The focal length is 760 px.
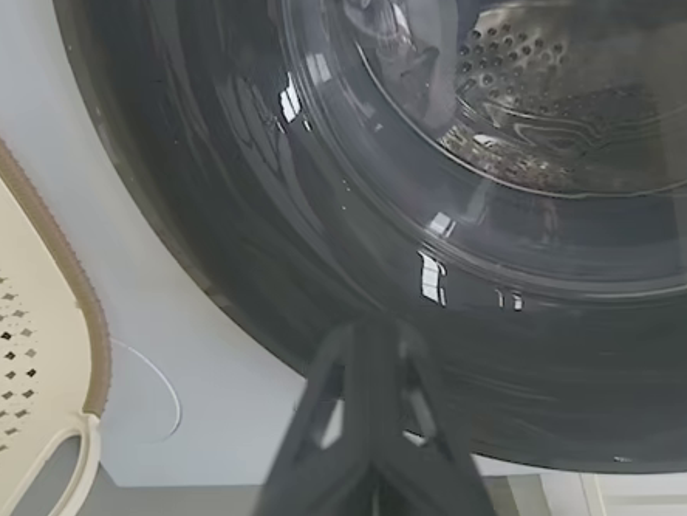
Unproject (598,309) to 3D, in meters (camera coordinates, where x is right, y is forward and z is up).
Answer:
(0.124, 0.366, -0.025)

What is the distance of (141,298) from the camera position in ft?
1.555

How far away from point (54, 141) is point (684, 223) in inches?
12.83

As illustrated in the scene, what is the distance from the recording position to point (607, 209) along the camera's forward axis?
14.41 inches

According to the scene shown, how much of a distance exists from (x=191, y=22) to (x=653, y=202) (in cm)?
22.6

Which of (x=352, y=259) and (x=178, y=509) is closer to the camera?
(x=352, y=259)

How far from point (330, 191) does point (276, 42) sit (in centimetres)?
7.4

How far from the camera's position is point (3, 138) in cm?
42.4

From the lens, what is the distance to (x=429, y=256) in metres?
0.385

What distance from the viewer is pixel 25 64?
0.391 metres

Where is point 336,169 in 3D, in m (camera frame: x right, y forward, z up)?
(-0.003, 0.365, 0.042)

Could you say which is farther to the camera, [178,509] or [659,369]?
[178,509]

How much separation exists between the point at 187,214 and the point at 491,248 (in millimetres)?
150

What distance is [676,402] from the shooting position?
35.5 cm

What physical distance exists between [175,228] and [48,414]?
0.523 ft

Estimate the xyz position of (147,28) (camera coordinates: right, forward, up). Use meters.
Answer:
(-0.081, 0.316, 0.095)

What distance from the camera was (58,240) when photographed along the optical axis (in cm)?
43.9

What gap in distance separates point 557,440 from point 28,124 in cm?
32.2

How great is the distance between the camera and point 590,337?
366mm

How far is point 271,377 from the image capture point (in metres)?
0.489
